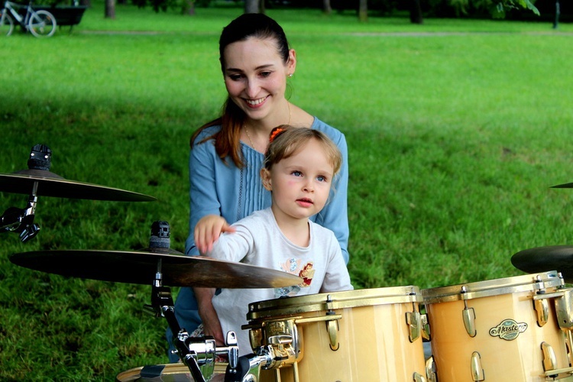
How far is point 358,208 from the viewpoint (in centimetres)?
693

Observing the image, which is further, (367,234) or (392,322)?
(367,234)

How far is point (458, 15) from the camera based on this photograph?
3162 cm

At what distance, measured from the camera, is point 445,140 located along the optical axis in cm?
930

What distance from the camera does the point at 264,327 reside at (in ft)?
8.79

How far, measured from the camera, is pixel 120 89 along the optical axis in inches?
457

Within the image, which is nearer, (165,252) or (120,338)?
(165,252)

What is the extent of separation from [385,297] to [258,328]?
42 centimetres

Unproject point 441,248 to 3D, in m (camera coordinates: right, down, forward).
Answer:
(1.18, 0.44, 6.36)

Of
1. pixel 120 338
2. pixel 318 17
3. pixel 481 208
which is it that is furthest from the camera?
pixel 318 17

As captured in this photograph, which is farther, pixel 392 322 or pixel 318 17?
pixel 318 17

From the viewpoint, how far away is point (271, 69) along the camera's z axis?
11.2ft

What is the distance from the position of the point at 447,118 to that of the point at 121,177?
5.44 metres

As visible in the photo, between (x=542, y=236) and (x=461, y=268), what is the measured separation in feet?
3.13

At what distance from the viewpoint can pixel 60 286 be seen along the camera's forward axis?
17.6 ft

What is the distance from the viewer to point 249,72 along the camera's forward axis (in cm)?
339

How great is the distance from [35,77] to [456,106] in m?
6.05

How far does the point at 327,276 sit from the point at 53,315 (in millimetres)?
2346

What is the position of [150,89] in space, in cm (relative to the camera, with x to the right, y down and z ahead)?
(-193, -144, 1192)

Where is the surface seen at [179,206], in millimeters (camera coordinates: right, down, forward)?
(-826, 121, 6508)

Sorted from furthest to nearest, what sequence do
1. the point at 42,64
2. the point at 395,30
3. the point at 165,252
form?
the point at 395,30
the point at 42,64
the point at 165,252

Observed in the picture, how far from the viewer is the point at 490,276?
232 inches

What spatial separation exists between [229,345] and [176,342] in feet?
0.49
